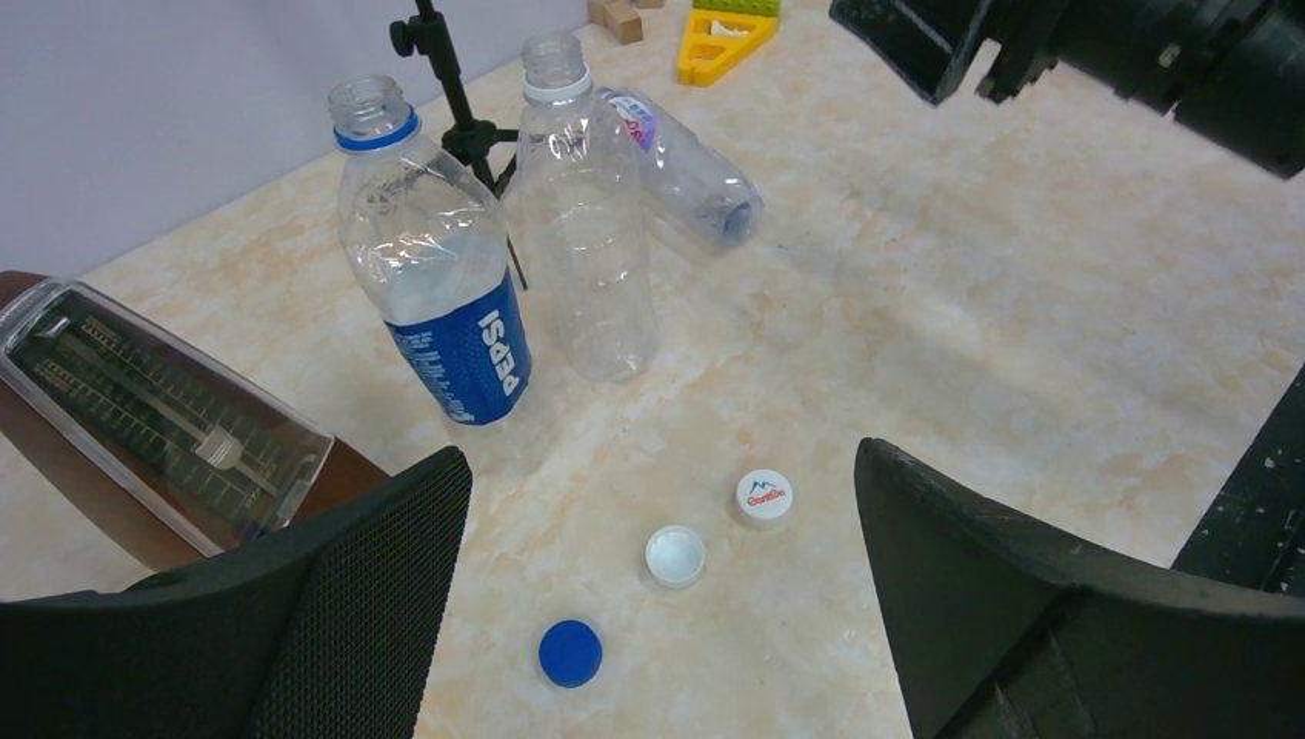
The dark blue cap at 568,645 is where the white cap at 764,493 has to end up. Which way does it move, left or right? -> left
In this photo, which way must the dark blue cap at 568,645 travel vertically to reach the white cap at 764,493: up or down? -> up
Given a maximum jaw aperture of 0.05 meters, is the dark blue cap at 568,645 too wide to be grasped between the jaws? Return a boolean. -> false
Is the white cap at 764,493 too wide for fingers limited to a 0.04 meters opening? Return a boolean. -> false
